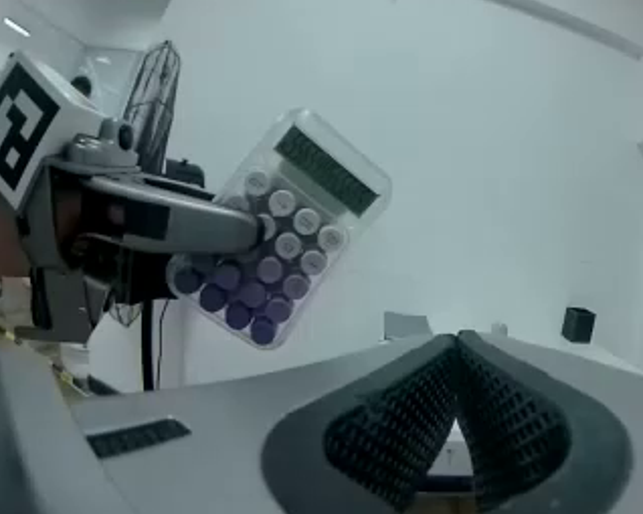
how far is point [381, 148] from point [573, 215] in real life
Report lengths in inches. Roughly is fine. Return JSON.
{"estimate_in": 34}
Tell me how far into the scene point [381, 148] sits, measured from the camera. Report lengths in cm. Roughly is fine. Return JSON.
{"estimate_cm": 114}
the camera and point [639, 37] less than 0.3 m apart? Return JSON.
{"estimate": false}
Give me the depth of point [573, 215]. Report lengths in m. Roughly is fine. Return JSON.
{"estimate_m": 0.97}
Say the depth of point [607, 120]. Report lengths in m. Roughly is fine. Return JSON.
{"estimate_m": 0.86}
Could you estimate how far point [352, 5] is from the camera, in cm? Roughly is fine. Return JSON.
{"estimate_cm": 111}
